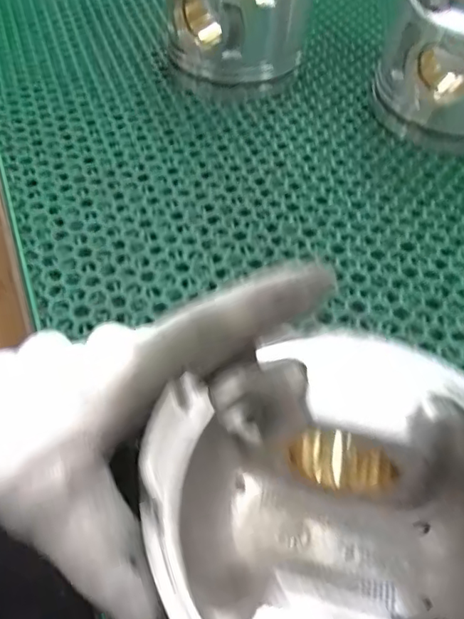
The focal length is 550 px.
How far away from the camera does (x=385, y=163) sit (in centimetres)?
38.3

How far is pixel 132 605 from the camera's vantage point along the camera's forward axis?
0.167 m

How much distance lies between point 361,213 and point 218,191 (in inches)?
3.67

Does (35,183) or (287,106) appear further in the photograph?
(287,106)

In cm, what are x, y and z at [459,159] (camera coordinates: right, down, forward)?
(15.9, -10.6, 38.9)

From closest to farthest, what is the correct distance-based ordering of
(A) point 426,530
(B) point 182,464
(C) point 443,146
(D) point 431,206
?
(B) point 182,464, (A) point 426,530, (D) point 431,206, (C) point 443,146

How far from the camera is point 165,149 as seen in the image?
0.380m

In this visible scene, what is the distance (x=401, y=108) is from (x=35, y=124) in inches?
10.73

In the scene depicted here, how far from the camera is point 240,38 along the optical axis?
1.211ft

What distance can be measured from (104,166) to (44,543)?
263mm

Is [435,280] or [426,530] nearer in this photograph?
[426,530]

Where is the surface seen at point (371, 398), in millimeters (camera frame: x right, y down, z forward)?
(45, 29, 186)

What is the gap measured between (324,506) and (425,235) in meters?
0.195

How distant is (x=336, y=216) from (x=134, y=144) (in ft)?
0.496

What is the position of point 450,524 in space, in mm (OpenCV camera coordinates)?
(75, 73, 201)

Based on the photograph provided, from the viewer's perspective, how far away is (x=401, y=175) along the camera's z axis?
14.82 inches

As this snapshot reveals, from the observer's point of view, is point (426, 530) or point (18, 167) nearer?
point (426, 530)

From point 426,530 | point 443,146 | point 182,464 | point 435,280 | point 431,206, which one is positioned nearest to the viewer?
point 182,464

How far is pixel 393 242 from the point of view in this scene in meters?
0.342

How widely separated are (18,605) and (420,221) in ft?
1.190

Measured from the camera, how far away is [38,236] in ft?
1.077

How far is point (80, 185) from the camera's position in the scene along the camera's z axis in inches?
14.03

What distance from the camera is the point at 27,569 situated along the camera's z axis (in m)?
0.396
